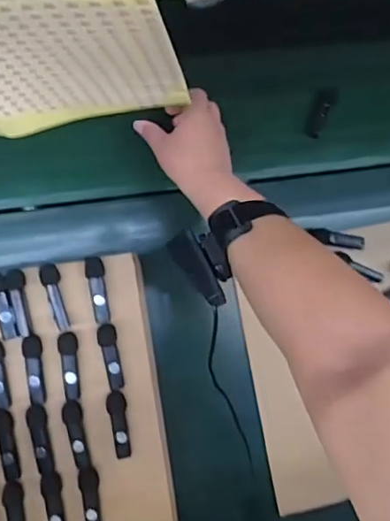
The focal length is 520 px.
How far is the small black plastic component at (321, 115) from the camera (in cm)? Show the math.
Opposite edges: (331, 87), (307, 137)
Actual span ~ 6.7 cm
Apparent span = sqrt((331 - 307)**2 + (137 - 87)**2) = 55 px
Distance from the camera = focal length * actual span / apparent span = 520 * 6.7 / 55 = 63.3 cm
